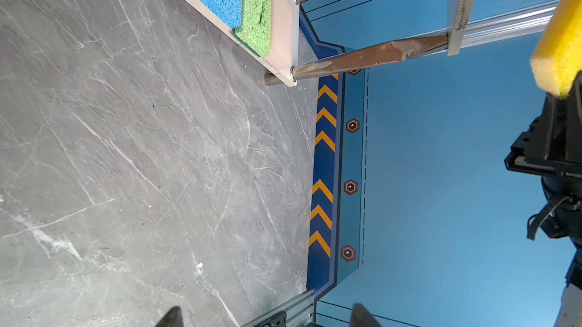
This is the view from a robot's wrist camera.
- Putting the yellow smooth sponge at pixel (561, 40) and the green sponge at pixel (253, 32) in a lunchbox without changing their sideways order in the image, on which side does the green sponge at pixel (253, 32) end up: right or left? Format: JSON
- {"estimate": "left"}
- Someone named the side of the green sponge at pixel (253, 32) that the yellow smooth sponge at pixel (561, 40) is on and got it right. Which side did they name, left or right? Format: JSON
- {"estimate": "right"}
